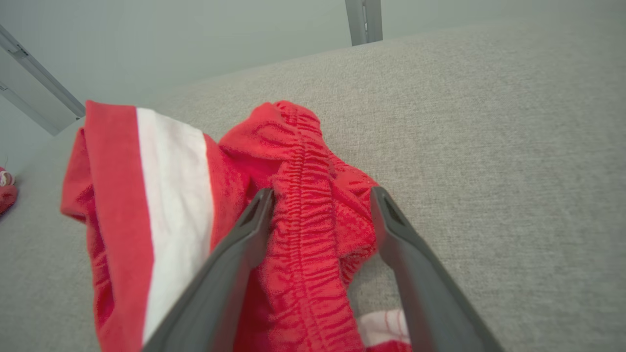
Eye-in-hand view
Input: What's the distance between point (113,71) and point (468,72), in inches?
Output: 36.5 inches
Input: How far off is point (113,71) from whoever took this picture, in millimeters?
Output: 712 millimeters
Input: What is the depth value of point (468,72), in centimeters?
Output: 19.5 centimeters
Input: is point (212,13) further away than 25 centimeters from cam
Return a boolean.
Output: true
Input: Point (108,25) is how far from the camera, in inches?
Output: 23.8 inches
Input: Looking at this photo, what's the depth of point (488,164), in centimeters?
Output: 13.6 centimeters
